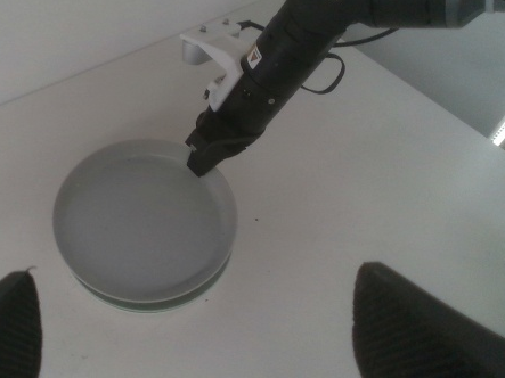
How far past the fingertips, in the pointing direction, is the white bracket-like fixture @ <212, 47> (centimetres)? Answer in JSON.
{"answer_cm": 38}
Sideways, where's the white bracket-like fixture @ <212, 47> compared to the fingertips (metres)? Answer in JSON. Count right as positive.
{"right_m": 0.03}
